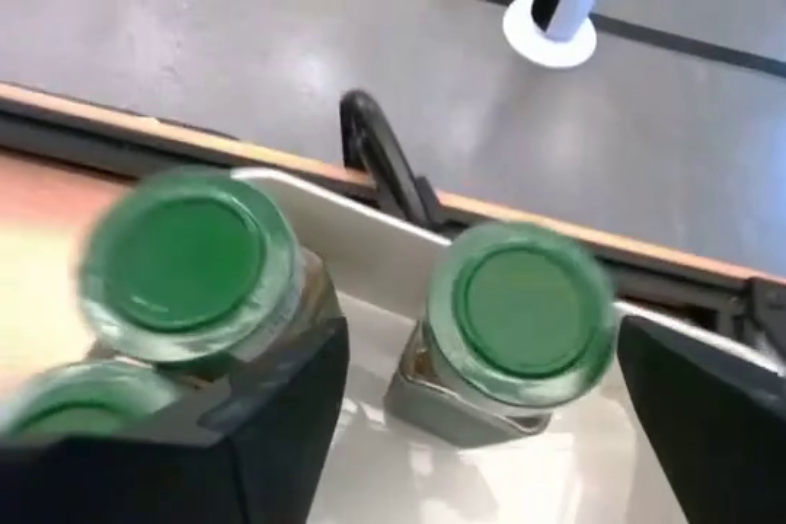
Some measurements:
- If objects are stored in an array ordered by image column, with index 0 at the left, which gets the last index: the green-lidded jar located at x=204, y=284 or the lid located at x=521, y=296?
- The lid.
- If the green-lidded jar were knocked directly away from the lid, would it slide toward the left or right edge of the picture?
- Left.
